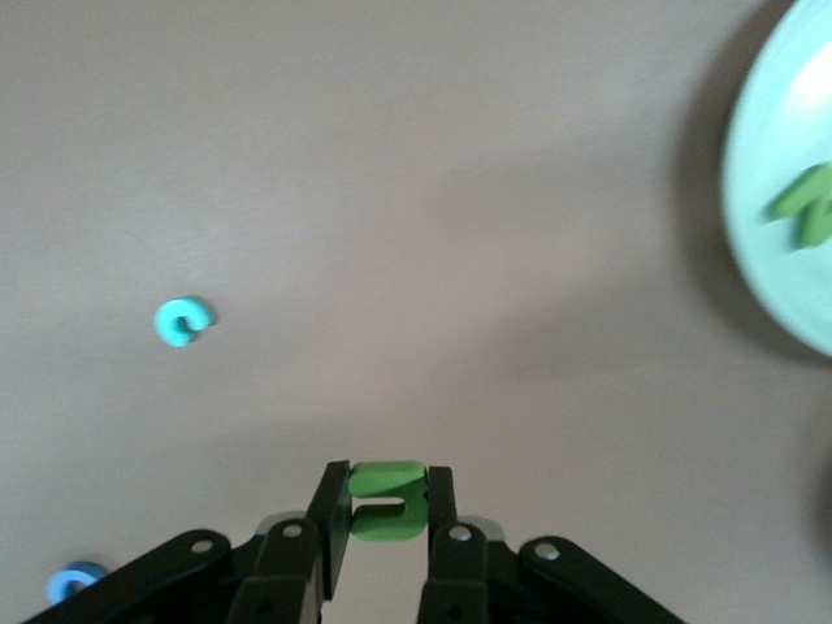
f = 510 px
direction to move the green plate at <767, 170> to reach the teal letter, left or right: left
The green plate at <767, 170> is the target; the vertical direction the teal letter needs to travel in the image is up.
